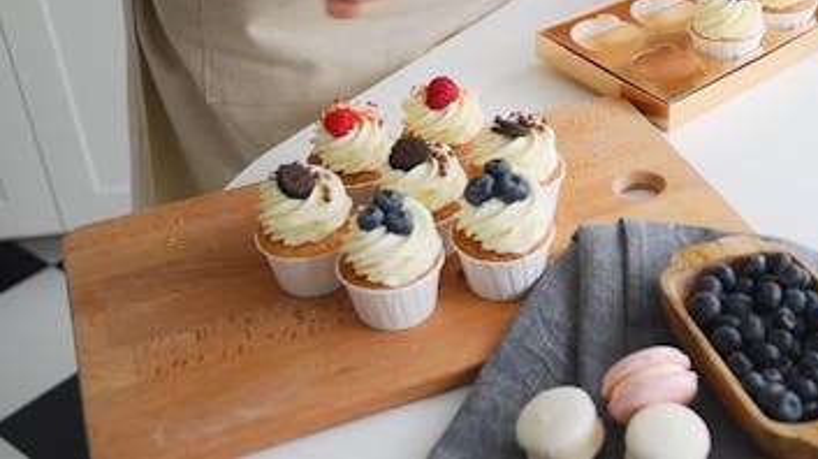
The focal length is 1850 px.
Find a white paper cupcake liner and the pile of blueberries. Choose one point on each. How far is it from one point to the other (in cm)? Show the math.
White paper cupcake liner: pixel (395, 300), depth ≈ 117.8 cm
Pile of blueberries: pixel (782, 337), depth ≈ 110.9 cm
Gap in the image plane ≈ 23.9 cm
Depth gap = 117.8 − 110.9 = 6.9 cm
Distance = √(gap in the image plane² + depth gap²) = √(23.9² + 6.9²) = 24.9 cm
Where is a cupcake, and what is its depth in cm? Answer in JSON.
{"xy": [392, 263], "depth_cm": 117.6}
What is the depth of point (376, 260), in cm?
118.3
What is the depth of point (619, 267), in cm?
120.5
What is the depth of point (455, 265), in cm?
124.9
